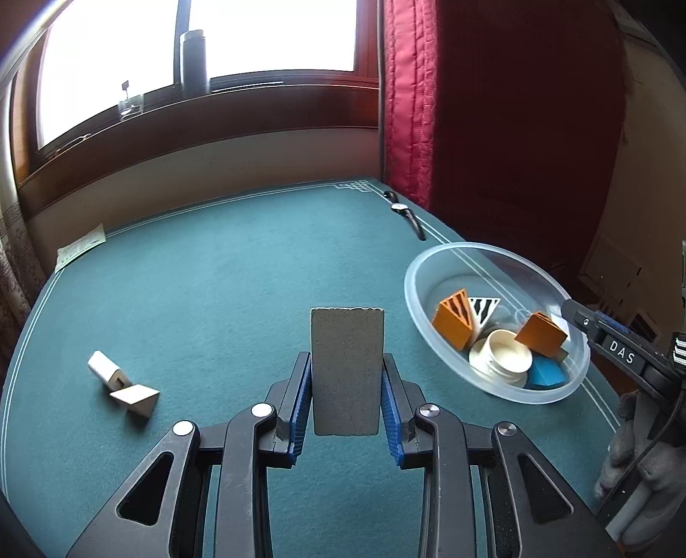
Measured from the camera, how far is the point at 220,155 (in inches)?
18.96

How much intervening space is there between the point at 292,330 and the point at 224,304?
0.280ft

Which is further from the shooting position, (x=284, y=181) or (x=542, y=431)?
(x=284, y=181)

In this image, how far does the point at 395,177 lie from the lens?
53.3 cm

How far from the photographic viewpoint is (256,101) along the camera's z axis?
44.2 cm

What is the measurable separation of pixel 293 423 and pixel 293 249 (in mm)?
294

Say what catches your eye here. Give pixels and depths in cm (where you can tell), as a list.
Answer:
- grey slab (347,369): 10.2 cm
- green table (215,279): 29.3 cm
- wristwatch (407,215): 41.0 cm
- paper slip (82,249)
- white round lid (502,359)
- red curtain (493,107): 35.8 cm

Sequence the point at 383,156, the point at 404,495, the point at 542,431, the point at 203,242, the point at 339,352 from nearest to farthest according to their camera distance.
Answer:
the point at 339,352 → the point at 404,495 → the point at 542,431 → the point at 203,242 → the point at 383,156

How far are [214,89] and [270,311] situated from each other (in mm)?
548

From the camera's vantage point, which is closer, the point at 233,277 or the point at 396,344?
the point at 396,344

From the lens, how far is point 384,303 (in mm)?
274

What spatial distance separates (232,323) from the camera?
24.4cm

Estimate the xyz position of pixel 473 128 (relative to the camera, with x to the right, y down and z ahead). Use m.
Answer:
(0.244, -0.301, 0.380)

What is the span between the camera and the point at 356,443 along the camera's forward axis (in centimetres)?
16.4

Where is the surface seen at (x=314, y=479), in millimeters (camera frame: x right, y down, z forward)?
(-19, 126, 143)

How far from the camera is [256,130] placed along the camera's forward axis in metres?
0.483

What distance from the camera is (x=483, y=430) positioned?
6.9 cm

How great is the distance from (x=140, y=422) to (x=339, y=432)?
0.595 ft
